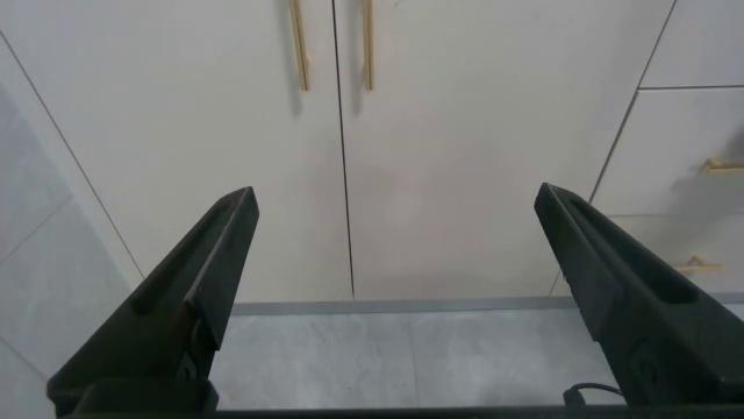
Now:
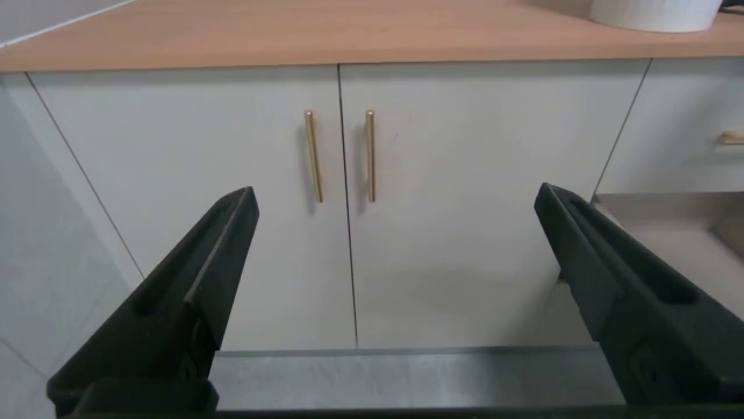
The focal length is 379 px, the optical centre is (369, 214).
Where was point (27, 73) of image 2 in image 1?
out of view
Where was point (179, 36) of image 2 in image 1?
out of view
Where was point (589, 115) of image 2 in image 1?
out of view
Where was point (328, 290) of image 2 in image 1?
[319, 221]
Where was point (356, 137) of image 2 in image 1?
[349, 2]
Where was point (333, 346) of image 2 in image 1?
[325, 297]
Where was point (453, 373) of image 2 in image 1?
[462, 331]
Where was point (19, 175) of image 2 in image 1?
out of view
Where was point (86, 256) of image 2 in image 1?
[27, 166]
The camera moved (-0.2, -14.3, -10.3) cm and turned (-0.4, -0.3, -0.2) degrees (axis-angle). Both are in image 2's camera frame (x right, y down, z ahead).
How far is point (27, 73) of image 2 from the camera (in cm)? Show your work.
In image 1: out of view, so can't triangulate
Depth ≈ 48.0 cm
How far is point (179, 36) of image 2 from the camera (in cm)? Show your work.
In image 1: out of view, so can't triangulate
Depth ≈ 52.0 cm
